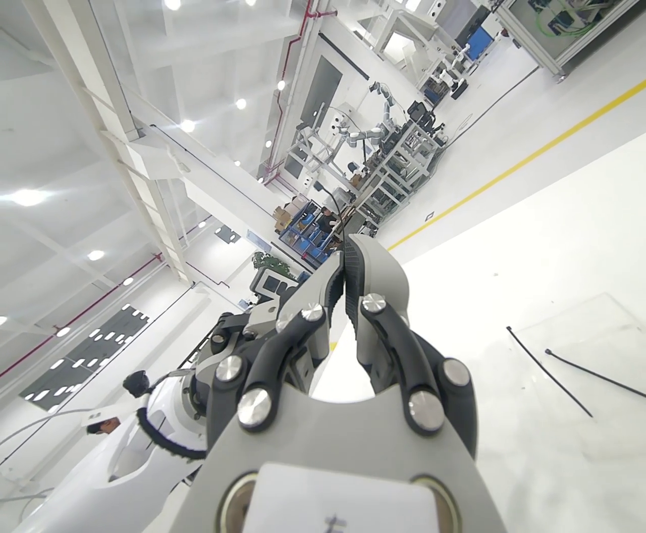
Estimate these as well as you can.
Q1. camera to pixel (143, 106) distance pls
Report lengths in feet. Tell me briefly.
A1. I'd say 11.4 ft.

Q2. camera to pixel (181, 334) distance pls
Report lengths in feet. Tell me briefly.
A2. I'd say 19.2 ft.

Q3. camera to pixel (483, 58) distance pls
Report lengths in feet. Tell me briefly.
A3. I'd say 16.6 ft.

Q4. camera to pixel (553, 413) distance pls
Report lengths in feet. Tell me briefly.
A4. I'd say 0.7 ft.

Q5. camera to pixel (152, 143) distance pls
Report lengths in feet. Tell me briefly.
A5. I'd say 11.3 ft.

